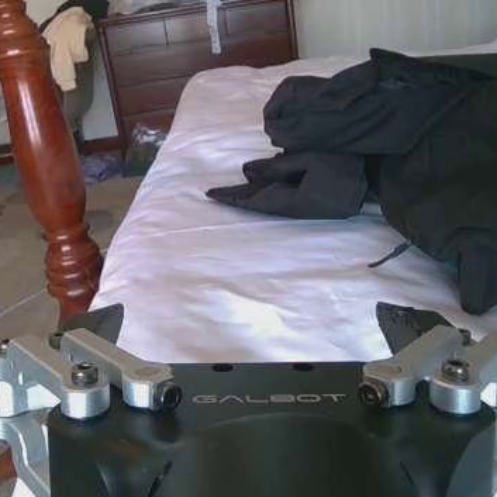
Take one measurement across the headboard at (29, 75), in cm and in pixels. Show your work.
Actual span ≈ 7.1 cm
Endpoints: (1, 83), (49, 70)
Span in pixels = √((49 - 1)² + (83 - 70)²) = 50 px
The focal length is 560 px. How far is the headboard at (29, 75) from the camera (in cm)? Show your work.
Depth = focal length · actual span / span in pixels = 560 · 7.1 / 50 = 79.5 cm
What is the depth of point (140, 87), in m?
3.391
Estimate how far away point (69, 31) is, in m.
3.017
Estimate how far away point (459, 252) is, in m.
0.380
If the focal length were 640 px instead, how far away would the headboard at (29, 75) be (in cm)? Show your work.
Depth = focal length · actual span / span in pixels = 640 · 7.1 / 50 = 90.9 cm
